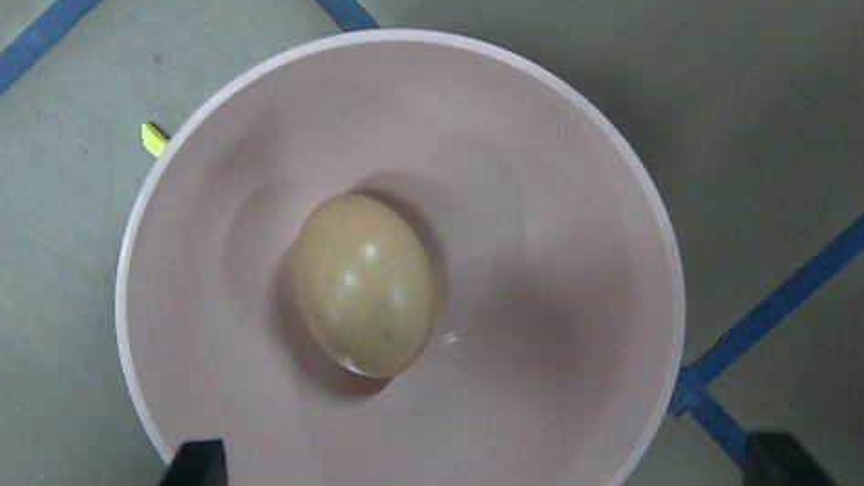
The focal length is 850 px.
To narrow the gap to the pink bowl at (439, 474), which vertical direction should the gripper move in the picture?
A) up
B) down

B) down

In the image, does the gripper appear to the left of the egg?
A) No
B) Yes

A) No

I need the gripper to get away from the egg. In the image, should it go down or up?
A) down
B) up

A) down

